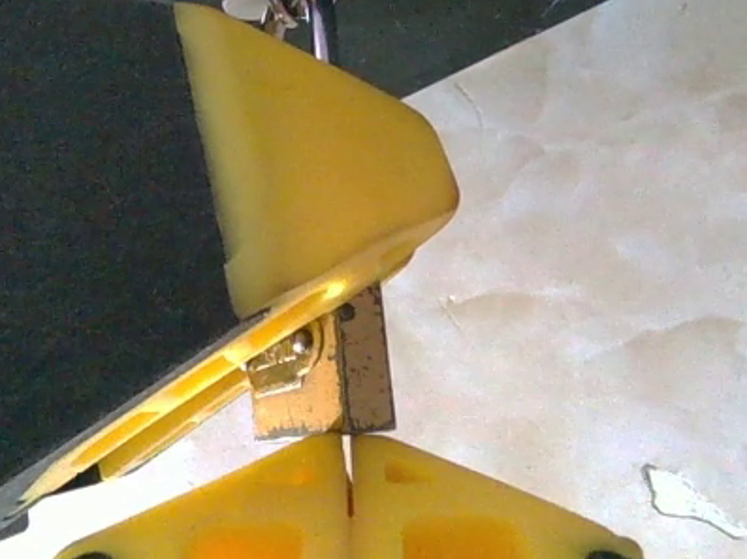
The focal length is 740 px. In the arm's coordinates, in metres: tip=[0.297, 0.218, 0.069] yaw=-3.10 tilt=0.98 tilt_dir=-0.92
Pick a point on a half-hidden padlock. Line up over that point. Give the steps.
Half-hidden padlock: at (328, 384)
Going straight down, the gripper lands at: (347, 474)
Gap right in the picture ≈ 0.002 m
Gap up in the picture ≈ 0.011 m
Picture right, in the arm's axes = (cos(yaw), sin(yaw)) = (cos(-3.10), sin(-3.10)) = (-0.999, -0.042)
Picture up, in the arm's axes = (-sin(yaw), cos(yaw)) = (0.042, -0.999)
Move = gap right * picture right + gap up * picture up = 0.002 * (-0.999, -0.042) + 0.011 * (0.042, -0.999) = (-0.002, -0.011) m
New position = tip + move = (0.297, 0.218) + (-0.002, -0.011) = (0.295, 0.207) m
Distance to move = sqrt((-0.002)^2 + (-0.011)^2) = 0.011 m
Already lined up (within 0.02 m)? 0.011 < 0.02, so yes
